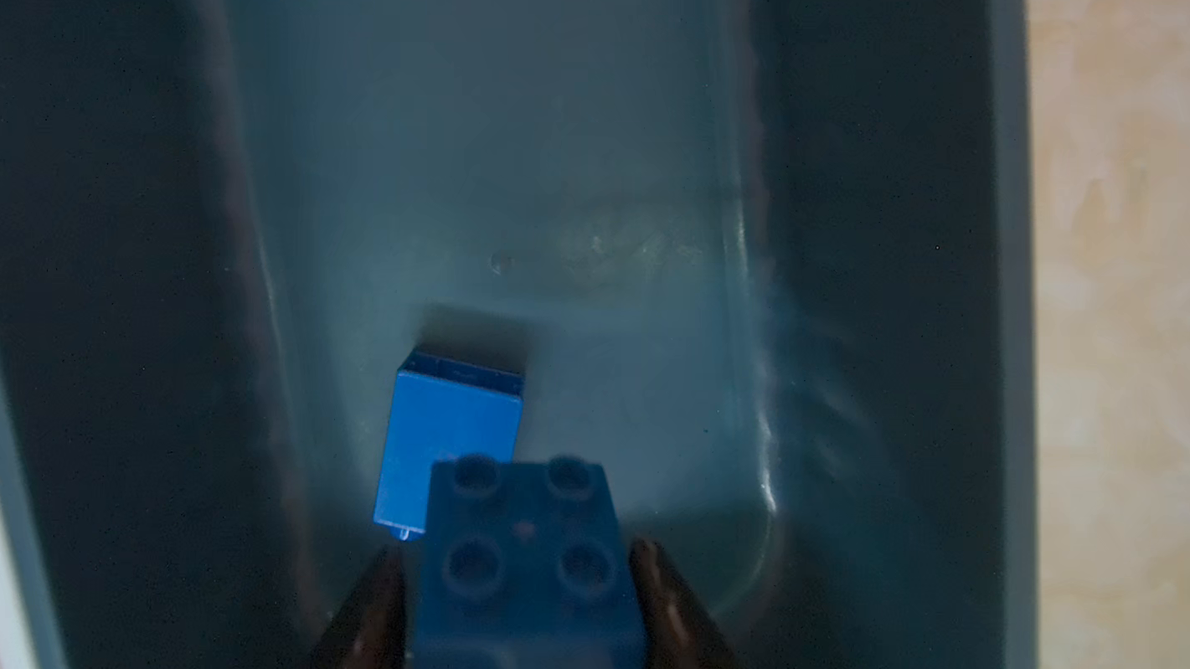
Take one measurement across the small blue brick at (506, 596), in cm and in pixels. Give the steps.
Actual span ~ 2.9 cm
Opposite edges: (418, 596), (636, 596)
Span in pixels = 636 - 418 = 218 px
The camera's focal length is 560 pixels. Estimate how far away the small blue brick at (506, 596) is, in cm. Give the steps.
Distance from the camera = focal length * actual span / span in pixels = 560 * 2.9 / 218 = 7.4 cm
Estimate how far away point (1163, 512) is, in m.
0.155
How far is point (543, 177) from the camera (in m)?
0.146
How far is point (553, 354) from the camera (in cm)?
15.1
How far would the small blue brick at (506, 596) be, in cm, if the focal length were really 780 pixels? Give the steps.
Distance from the camera = focal length * actual span / span in pixels = 780 * 2.9 / 218 = 10.4 cm
